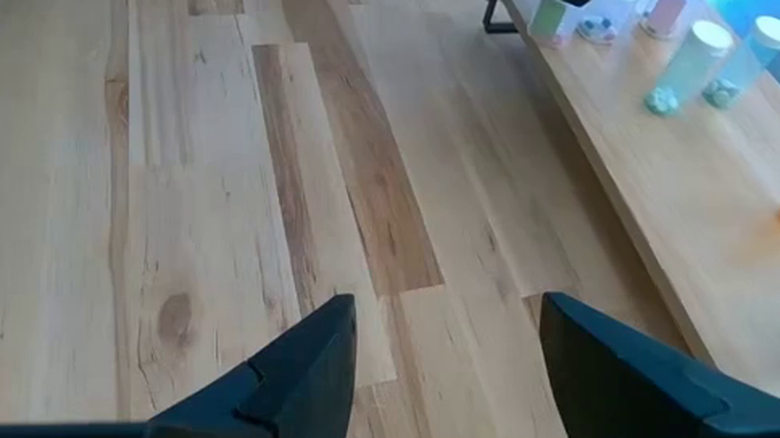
Q: If I draw an arrow from the small whitish bottle at x=708, y=41 to the gripper, does it point right or left?
A: left
Q: Suppose a sheet of paper hides the photo's right half. Would most of the small whitish bottle at x=708, y=41 be hidden?
A: yes
